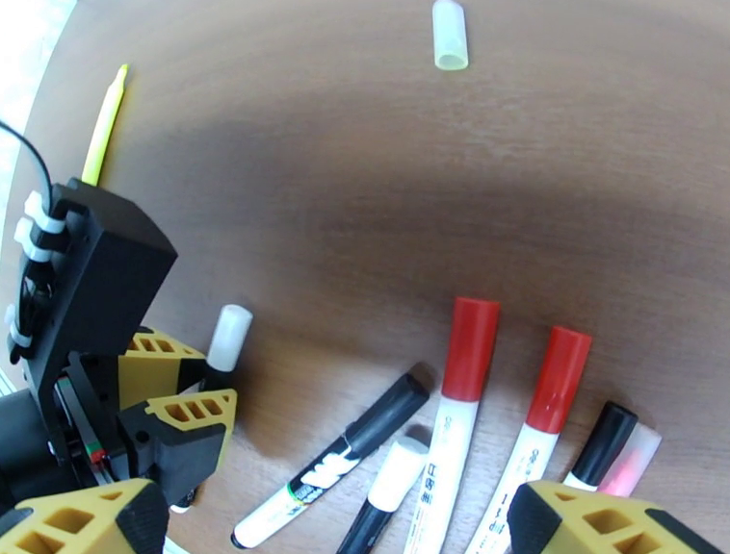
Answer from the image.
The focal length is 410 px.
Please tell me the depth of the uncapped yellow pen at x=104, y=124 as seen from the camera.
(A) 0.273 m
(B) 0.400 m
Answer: A
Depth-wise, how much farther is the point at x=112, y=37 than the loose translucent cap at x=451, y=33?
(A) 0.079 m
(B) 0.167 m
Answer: B
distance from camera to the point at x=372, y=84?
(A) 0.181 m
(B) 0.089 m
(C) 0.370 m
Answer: A
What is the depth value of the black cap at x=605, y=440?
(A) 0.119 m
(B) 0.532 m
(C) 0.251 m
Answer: A
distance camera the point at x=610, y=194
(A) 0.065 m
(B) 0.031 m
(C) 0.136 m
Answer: C
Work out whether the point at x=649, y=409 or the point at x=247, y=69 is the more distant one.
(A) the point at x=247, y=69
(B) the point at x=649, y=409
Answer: A
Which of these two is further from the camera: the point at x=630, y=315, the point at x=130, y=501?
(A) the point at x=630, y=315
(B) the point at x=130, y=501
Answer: A
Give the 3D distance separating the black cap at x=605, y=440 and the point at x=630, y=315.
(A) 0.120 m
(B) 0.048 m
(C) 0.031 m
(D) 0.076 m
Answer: B
